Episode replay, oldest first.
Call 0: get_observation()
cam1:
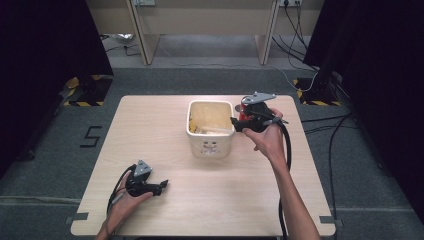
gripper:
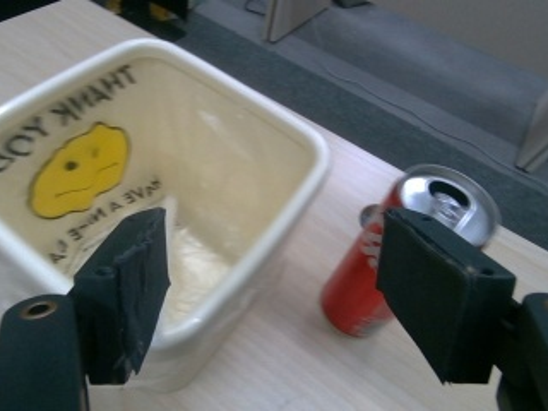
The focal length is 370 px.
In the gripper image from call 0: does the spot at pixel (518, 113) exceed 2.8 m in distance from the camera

No.

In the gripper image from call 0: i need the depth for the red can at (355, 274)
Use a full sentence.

The estimated depth of the red can at (355, 274) from the camera is 0.26 m.

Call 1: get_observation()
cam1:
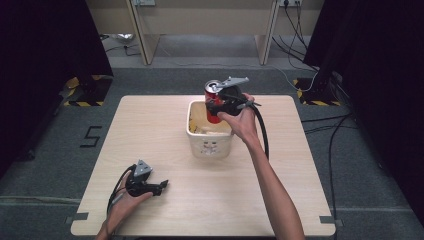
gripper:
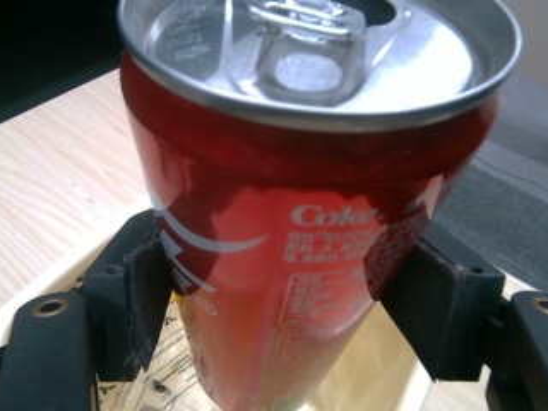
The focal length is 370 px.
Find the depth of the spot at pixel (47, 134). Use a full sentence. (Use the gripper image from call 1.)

From the look of it, the spot at pixel (47, 134) is 0.43 m from the camera.

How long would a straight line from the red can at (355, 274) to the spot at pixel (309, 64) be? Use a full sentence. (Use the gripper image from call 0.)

The estimated distance from the spot at pixel (309, 64) to the red can at (355, 274) is 1.55 m.

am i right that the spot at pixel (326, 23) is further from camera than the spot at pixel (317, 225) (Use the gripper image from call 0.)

Yes.

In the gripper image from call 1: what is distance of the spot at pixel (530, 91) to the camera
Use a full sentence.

The range from the camera to the spot at pixel (530, 91) is 1.83 m.

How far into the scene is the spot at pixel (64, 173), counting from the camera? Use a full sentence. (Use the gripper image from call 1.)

Along the camera's viewing axis, the spot at pixel (64, 173) is 0.39 m out.

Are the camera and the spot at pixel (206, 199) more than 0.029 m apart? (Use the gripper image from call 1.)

Yes.

